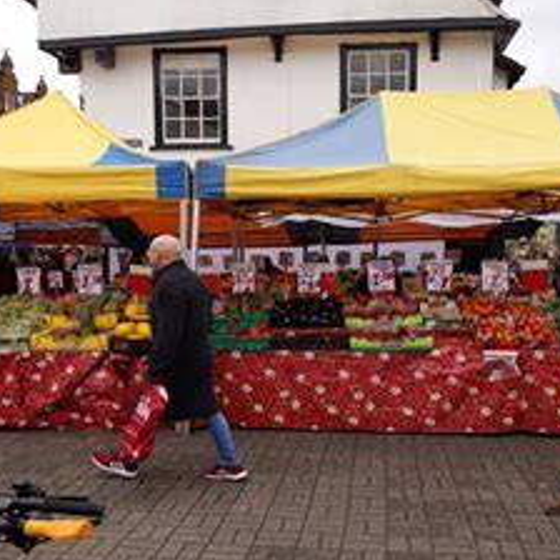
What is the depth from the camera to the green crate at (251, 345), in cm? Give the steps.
Edge pixels: (232, 344), (270, 344)
Actual size across the view ≈ 35.4 cm
Size in the image = 270 − 232 = 38 px
Focal length ≈ 670 px
Depth = focal length × actual size ÷ size in the image = 670 × 35.4 ÷ 38 = 624.2 cm
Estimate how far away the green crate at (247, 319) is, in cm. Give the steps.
Edge pixels: (231, 320), (269, 318)
Actual size across the view ≈ 37.1 cm
Size in the image = √((269 − 231)² + (320 − 318)²) = 38 px
Depth = focal length × actual size ÷ size in the image = 670 × 37.1 ÷ 38 = 654.1 cm
